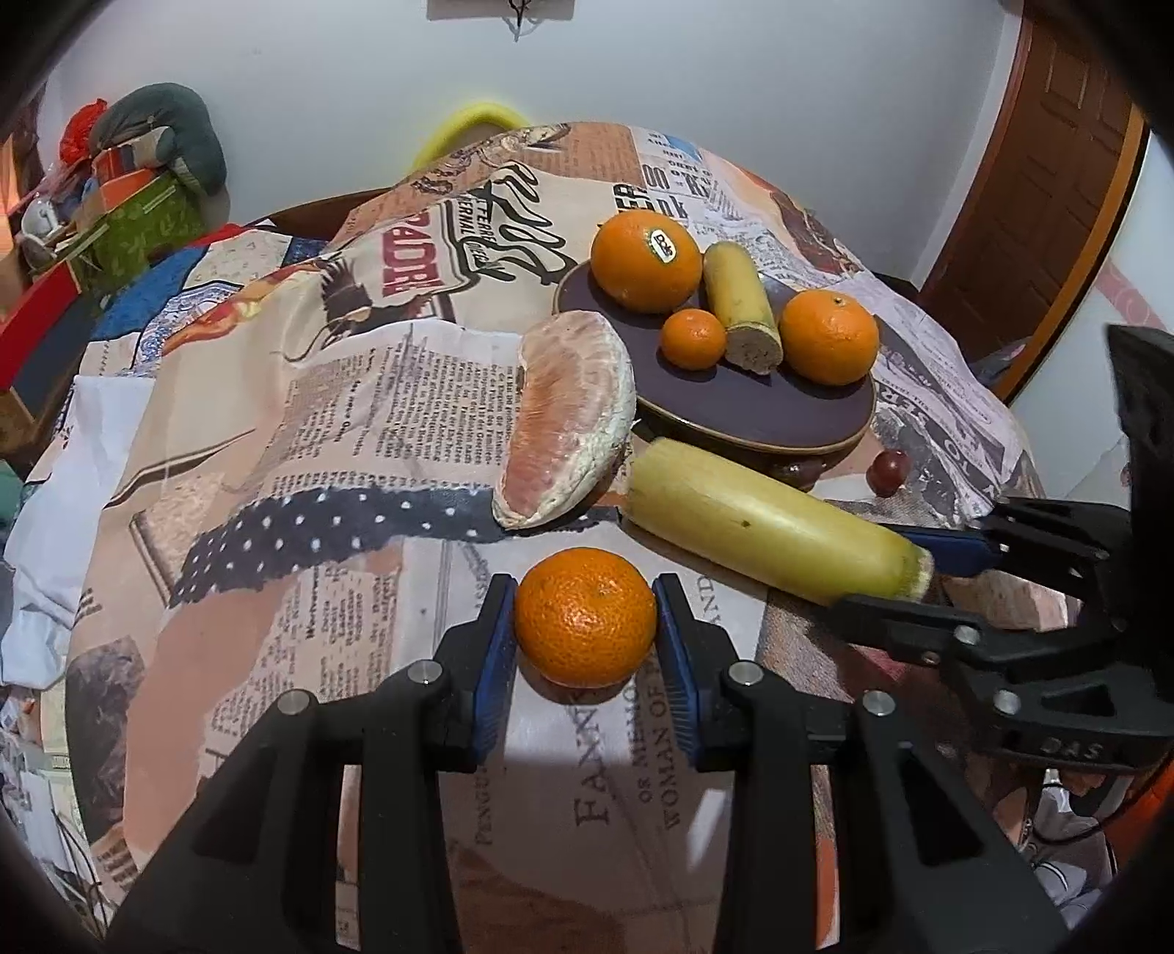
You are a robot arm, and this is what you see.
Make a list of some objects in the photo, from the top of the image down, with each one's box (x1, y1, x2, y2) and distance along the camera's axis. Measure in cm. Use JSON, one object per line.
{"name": "dark purple plate", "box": [555, 263, 875, 454], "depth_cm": 21.6}
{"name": "peeled pomelo segment", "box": [492, 310, 635, 529], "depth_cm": 16.2}
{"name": "red grape", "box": [866, 450, 911, 498], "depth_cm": 18.4}
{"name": "red grape", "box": [770, 458, 824, 492], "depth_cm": 18.6}

